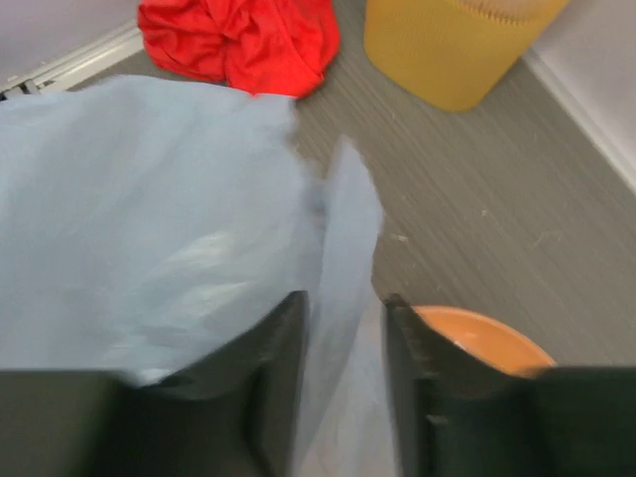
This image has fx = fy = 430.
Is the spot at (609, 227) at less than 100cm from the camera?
Yes.
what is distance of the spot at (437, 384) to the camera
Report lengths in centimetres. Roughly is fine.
7cm.
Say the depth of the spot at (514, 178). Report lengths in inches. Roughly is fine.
23in.
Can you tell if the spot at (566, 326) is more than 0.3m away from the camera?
Yes.
